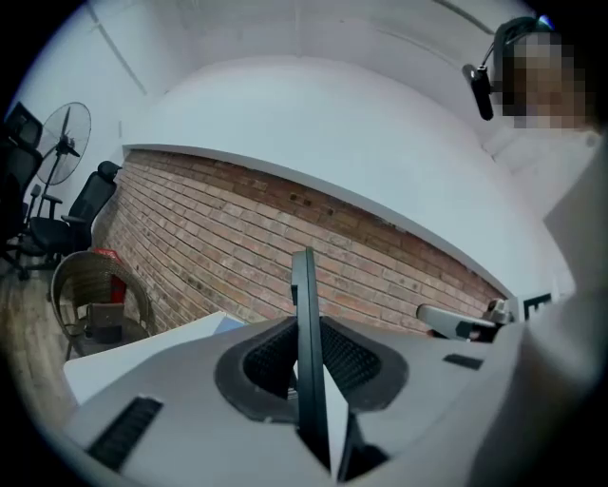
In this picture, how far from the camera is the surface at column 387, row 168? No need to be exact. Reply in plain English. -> Approximately 0.56 m.
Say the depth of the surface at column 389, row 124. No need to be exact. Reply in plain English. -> The surface at column 389, row 124 sits about 0.62 m away.
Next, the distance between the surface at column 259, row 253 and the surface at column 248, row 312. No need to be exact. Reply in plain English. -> Looks like 0.27 m.
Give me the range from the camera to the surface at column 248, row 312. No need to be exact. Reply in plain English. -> It's 0.57 m away.
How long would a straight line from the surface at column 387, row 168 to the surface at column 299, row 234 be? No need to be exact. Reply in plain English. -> That's roughly 0.50 m.
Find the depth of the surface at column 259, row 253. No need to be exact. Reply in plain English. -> Depth: 0.62 m.
